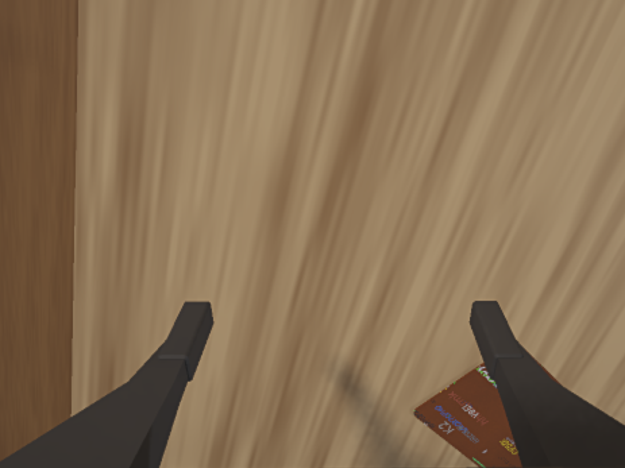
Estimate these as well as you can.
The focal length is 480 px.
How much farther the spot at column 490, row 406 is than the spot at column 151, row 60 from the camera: 0.05 metres.
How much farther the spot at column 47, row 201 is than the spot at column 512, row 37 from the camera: 0.03 metres.
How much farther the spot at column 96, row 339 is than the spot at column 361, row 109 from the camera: 0.05 metres.
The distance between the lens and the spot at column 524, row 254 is 0.16 metres.
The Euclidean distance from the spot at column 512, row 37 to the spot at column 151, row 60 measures 0.10 metres.
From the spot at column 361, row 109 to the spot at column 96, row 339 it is 0.13 metres.
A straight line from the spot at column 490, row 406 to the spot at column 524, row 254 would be 0.07 metres long.
